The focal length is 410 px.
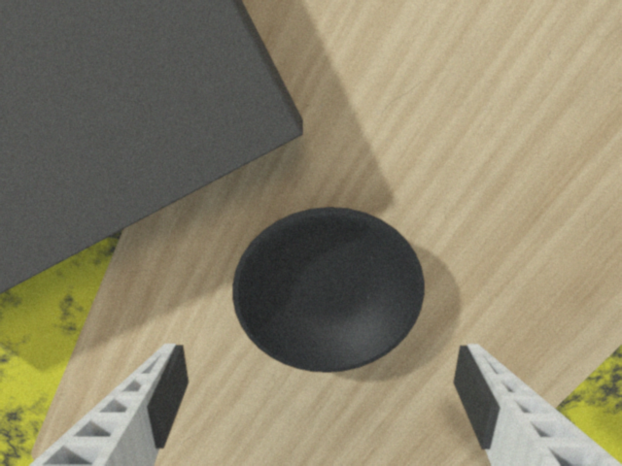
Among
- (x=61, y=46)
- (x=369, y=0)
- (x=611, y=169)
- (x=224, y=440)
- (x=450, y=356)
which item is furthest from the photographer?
(x=224, y=440)

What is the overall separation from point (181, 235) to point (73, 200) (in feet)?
0.205

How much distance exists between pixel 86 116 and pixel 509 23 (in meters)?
0.188

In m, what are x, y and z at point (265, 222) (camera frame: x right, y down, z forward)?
(-0.025, -0.006, 0.226)

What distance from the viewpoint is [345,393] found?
275 mm

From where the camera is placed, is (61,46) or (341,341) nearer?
(61,46)

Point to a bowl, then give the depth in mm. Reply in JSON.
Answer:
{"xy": [328, 289], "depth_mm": 239}

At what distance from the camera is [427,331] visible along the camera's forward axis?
0.256 metres

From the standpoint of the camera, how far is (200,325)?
0.252 metres

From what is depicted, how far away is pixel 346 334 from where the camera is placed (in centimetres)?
24.3

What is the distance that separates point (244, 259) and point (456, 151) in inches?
4.78

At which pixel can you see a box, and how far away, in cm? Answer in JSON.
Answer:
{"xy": [123, 116], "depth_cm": 16.2}

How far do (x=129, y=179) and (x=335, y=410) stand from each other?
0.202 metres

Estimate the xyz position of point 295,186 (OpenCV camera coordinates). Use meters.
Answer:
(-0.008, -0.024, 0.218)

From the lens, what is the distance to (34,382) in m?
0.268

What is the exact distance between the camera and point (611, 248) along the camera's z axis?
0.772 feet

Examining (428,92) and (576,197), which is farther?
(576,197)

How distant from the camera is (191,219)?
0.738ft

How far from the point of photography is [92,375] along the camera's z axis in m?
0.266
